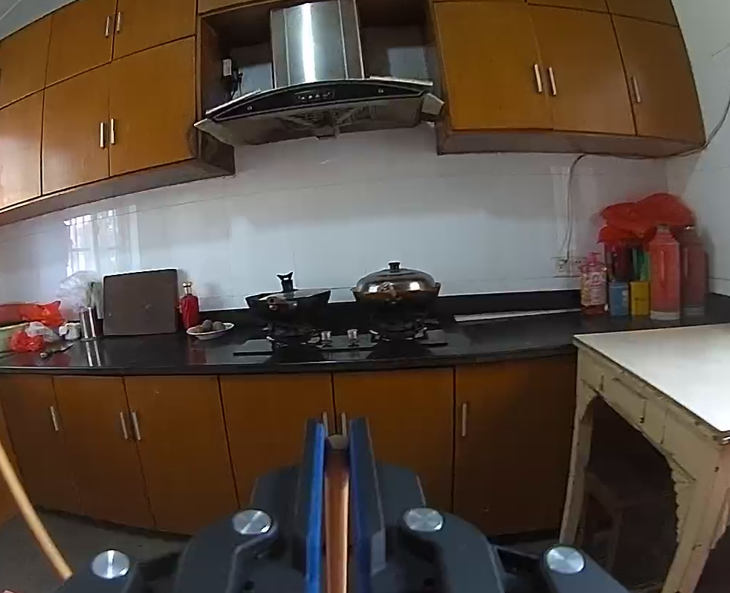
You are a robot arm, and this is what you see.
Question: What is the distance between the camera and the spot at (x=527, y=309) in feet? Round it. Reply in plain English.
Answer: The spot at (x=527, y=309) sits about 6 feet away.

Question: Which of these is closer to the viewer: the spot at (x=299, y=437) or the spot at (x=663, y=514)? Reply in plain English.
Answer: The spot at (x=663, y=514) is nearer the lens.

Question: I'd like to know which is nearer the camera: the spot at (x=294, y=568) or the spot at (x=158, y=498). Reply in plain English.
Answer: The nearer one is the spot at (x=294, y=568).

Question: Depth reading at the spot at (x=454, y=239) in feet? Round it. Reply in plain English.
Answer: Looks like 6 feet.

